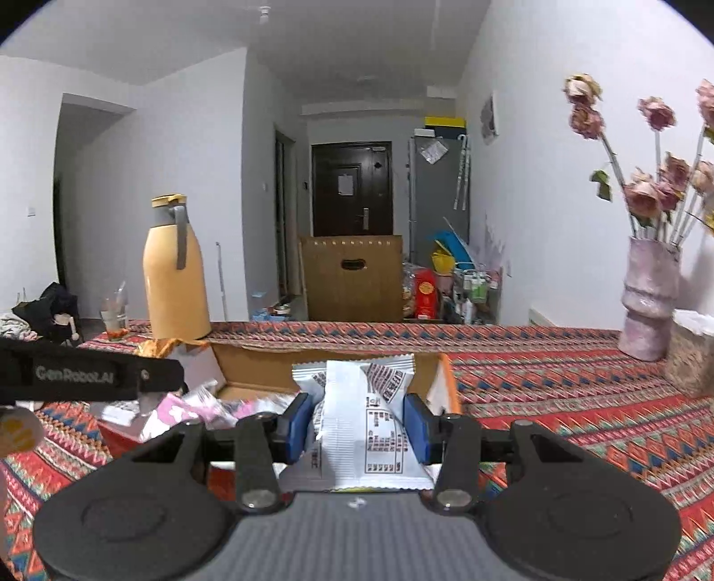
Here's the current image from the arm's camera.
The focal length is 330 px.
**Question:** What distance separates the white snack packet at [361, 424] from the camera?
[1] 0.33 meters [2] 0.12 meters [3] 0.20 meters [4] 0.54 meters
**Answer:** 2

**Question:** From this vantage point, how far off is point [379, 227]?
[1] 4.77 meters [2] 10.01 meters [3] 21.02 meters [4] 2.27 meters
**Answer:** 1

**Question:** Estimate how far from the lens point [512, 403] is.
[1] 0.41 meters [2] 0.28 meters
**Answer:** 1

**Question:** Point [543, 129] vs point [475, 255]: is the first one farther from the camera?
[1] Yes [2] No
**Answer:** 2

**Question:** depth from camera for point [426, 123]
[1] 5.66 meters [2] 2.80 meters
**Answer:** 2

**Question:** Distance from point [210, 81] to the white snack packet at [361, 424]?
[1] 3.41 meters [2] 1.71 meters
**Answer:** 1

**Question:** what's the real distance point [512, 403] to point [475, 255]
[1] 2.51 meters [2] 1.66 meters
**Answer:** 1

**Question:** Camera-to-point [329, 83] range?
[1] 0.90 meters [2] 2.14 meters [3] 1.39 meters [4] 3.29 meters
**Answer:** 4

